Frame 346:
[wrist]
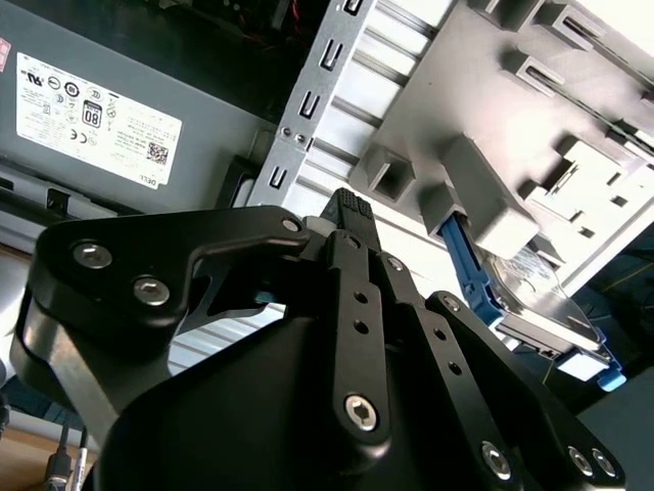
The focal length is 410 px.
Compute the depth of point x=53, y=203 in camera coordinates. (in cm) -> I'd estimate 21.4 centimetres.
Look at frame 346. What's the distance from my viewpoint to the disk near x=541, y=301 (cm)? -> 28.2 centimetres.
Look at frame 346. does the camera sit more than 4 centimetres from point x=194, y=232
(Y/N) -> Y
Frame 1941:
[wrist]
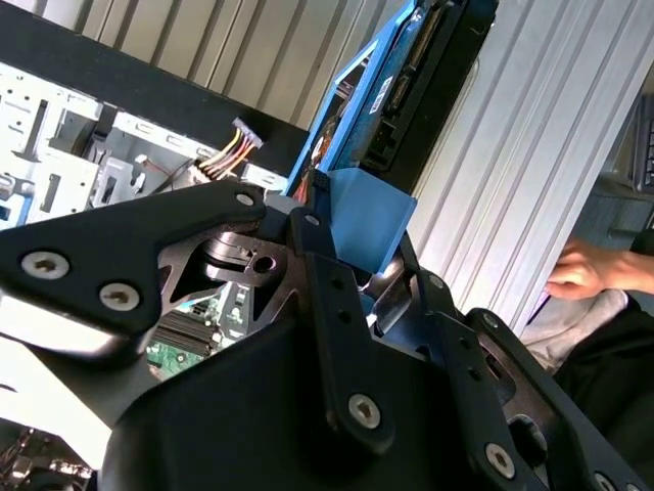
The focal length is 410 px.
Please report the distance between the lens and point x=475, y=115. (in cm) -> Depth: 47.8 centimetres.
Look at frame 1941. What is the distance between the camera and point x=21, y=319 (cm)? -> Close to 6.1 centimetres.
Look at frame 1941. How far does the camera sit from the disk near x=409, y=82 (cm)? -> I'd estimate 13.7 centimetres.
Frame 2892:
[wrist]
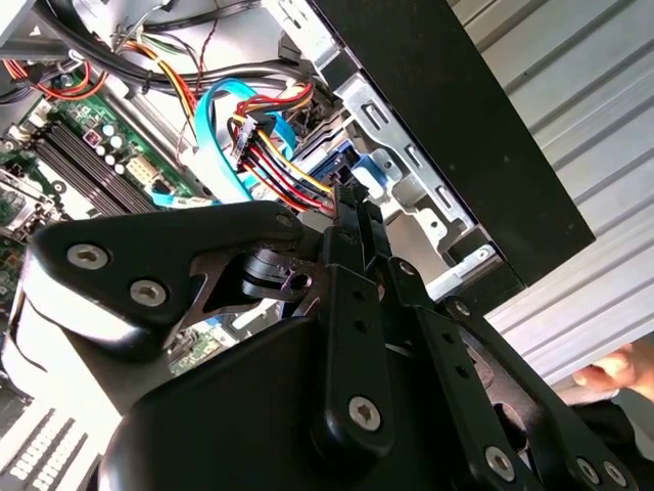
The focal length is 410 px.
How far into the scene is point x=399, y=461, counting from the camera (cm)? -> Around 6.7 centimetres.
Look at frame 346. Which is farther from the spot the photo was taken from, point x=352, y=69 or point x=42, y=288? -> The more distant is point x=352, y=69.
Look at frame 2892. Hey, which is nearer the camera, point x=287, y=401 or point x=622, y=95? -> Point x=287, y=401, it seems.
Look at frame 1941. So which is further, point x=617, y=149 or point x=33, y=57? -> It's point x=617, y=149.
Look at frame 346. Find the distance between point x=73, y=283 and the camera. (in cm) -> Somewhere near 6.5 centimetres.
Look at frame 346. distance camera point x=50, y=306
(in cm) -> Its depth is about 6.8 centimetres.
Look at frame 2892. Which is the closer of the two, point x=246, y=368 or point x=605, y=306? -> Point x=246, y=368 is in front.
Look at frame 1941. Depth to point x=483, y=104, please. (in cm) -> 47.7 centimetres or so.
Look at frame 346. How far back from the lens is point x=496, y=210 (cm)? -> That's 23.5 centimetres.
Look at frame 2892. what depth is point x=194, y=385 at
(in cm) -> Maybe 6.2 centimetres.
